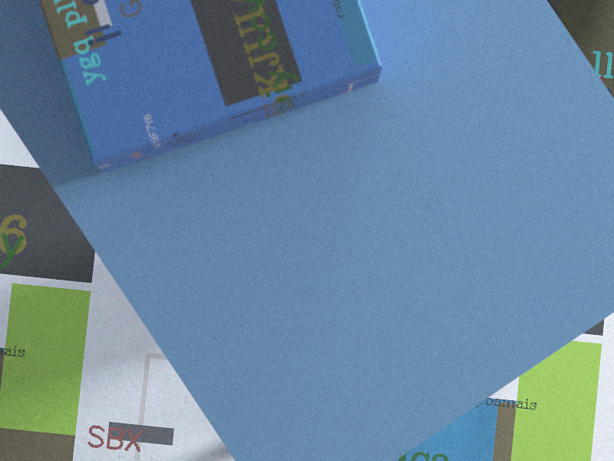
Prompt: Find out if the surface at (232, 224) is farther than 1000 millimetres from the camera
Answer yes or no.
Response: no

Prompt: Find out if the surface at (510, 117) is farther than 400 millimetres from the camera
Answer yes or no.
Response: yes

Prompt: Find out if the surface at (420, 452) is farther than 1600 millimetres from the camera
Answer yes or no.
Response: no

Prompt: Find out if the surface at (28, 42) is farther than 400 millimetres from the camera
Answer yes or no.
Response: yes

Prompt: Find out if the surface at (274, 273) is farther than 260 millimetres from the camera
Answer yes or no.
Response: yes

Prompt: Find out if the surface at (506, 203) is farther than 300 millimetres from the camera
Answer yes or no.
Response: yes

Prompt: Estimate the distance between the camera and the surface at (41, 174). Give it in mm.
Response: 1187 millimetres

